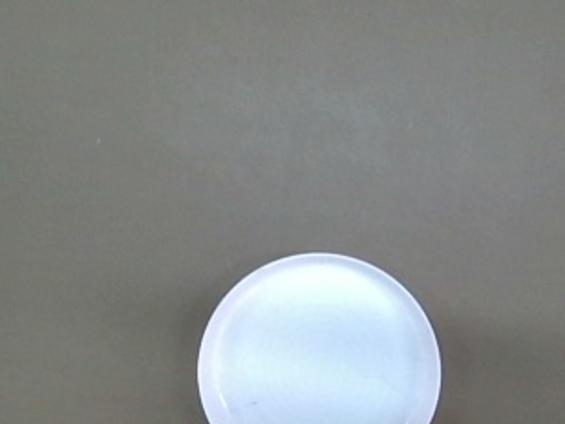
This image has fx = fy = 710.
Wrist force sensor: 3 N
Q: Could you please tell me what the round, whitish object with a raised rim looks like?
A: It looks like a plate or shallow dish.
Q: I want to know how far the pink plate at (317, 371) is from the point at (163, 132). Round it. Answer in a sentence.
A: It's about 22 centimeters.
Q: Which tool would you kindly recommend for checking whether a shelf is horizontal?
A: A spirit level.
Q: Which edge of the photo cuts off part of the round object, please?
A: The bottom edge.
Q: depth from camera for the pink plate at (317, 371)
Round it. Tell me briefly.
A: About 54 centimeters.
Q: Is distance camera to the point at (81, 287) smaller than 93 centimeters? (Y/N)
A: Y
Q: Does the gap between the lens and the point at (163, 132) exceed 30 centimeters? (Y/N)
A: Y
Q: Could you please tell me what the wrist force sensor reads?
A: 3 N
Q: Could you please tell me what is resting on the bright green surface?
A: The surface is actually a dull grey-brown rather than bright green, and a round whitish dish is resting on it.
